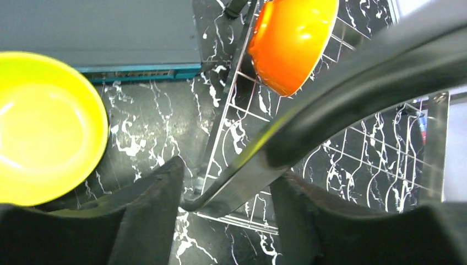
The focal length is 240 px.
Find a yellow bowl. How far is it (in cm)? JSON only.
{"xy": [54, 124], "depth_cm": 21.2}
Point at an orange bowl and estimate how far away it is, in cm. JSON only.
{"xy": [294, 26], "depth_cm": 20.8}
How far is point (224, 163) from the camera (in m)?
0.31
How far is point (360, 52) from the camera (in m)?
0.06
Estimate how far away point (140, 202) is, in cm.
8.0
